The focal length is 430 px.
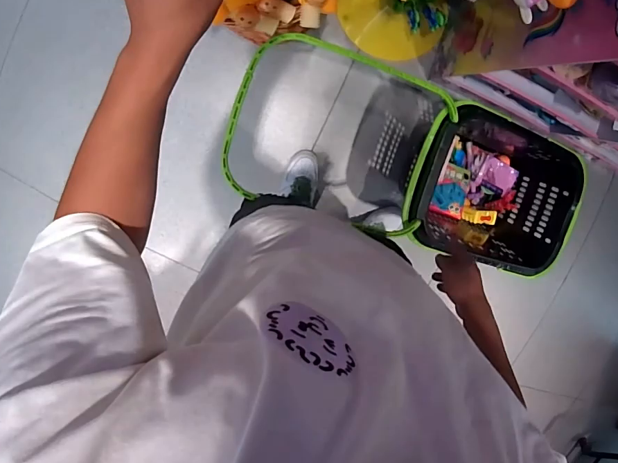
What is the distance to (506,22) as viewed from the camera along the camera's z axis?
32.08 inches

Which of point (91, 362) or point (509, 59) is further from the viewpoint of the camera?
point (509, 59)

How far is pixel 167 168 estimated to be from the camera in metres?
1.343

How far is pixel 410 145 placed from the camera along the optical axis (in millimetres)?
1340

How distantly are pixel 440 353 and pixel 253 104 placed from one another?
110.4 centimetres

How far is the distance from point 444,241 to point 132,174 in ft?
2.751

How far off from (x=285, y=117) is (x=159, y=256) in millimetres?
621

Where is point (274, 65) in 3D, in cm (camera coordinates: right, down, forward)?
(-10.6, -51.6, 125.6)

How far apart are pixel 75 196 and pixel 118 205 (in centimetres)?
4.2

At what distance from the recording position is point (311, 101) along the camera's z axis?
1.295 m

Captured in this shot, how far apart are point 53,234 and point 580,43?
2.588 ft

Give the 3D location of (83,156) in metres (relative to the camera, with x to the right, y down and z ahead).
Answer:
(-0.195, -0.060, 0.329)

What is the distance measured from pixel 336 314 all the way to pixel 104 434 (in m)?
0.203

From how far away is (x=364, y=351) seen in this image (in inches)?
12.05

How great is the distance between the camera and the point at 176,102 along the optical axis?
4.331 ft

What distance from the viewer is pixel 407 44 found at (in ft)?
4.003

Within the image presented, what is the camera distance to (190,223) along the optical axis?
1.350 meters

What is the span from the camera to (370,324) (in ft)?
1.122

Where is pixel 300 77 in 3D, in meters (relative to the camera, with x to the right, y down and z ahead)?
(-0.025, -0.482, 1.279)
